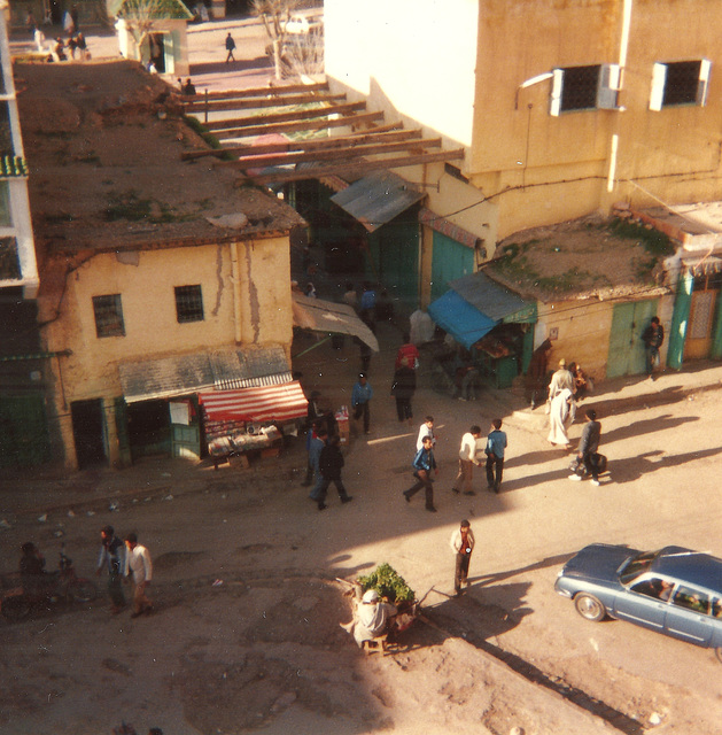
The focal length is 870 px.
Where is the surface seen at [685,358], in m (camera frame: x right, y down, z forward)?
(7.72, -0.20, 20.61)

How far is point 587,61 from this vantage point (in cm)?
1916

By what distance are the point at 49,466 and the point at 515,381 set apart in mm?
10114

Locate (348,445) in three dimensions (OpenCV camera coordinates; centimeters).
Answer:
(-26, 159, 1780)

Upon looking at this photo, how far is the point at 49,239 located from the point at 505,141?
10.00 m

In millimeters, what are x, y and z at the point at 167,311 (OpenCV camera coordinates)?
(-3693, -1060, 16516)

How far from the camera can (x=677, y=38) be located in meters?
19.2

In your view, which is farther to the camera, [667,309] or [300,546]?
[667,309]

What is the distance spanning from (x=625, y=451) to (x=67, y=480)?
11.0m

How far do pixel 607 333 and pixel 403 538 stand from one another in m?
7.67

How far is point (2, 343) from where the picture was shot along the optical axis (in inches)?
623

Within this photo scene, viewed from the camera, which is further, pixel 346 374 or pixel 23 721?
pixel 346 374

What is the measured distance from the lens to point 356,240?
26578 mm

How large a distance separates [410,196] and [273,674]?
14302 millimetres

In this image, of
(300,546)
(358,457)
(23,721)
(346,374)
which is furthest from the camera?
(346,374)

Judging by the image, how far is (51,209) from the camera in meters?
16.3

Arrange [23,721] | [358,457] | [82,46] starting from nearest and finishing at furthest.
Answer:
[23,721], [358,457], [82,46]

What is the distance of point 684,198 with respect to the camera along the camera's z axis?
20.9 metres

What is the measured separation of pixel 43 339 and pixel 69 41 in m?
20.1

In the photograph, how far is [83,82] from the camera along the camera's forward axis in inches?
912

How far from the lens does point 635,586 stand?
1214cm

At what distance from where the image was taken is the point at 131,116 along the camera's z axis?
67.9 feet

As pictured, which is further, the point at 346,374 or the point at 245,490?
the point at 346,374
